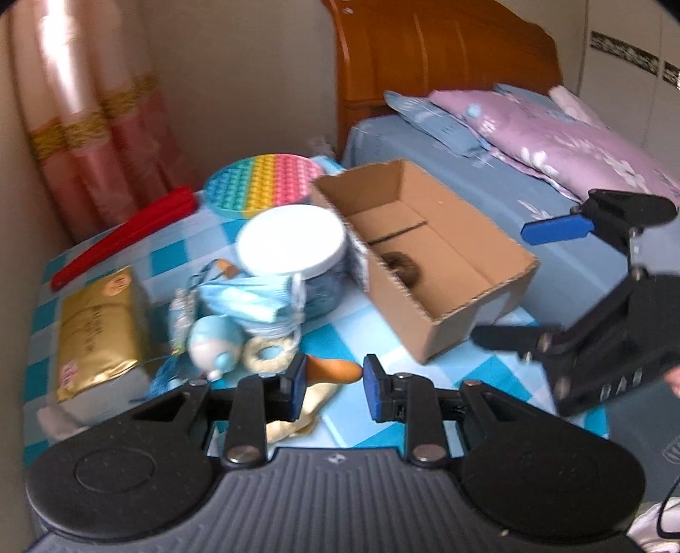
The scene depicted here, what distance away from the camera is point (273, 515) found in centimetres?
4.4

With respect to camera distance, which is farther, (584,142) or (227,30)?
(227,30)

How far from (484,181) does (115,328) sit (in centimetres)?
82.9

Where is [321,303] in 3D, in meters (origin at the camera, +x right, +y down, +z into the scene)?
(-0.015, 0.016, 0.298)

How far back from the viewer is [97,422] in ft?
0.673

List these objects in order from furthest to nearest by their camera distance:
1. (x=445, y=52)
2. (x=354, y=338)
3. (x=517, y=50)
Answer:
(x=517, y=50)
(x=445, y=52)
(x=354, y=338)

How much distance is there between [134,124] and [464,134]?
2.989 ft

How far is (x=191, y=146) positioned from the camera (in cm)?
100.7

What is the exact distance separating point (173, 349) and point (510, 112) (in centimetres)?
109.1

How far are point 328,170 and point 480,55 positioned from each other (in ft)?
4.165

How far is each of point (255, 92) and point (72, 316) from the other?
1072 millimetres

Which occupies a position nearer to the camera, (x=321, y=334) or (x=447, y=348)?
(x=447, y=348)

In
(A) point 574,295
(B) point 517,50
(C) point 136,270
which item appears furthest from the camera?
(B) point 517,50

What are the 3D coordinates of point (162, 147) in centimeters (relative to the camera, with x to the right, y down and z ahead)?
(-52.5, -41.7, 78.5)

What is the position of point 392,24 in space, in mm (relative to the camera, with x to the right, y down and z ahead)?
(213, -1001, 891)

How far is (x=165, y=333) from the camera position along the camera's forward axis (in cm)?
29.3

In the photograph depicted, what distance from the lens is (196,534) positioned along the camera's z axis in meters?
0.036

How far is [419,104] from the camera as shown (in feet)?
3.157

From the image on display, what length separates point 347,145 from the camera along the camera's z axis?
3.646ft

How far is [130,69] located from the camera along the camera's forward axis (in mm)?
419

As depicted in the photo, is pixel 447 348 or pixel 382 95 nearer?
pixel 447 348

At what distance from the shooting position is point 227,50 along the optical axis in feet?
2.727

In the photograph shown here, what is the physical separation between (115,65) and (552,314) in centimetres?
103.5
